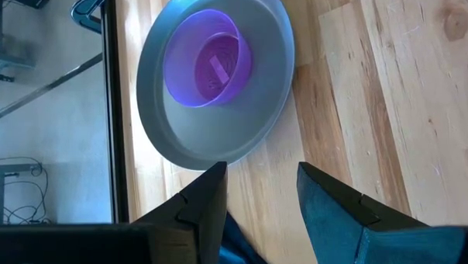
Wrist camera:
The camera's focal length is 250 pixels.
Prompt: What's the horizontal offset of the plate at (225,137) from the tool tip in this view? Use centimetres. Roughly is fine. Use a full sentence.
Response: The lateral move that lines the hand up with the plate at (225,137) is 4 cm to the left.

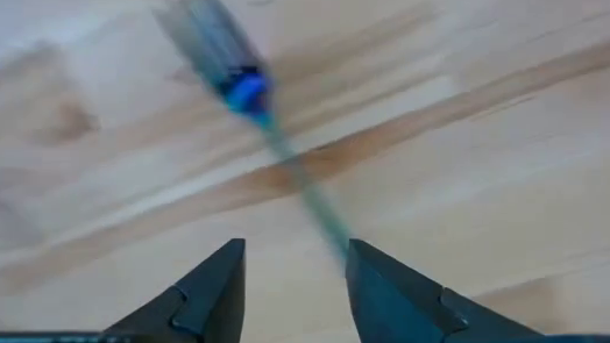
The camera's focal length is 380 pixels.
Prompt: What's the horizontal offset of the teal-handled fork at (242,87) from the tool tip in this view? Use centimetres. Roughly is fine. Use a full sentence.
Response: The lateral move that lines the hand up with the teal-handled fork at (242,87) is 2 cm to the left.

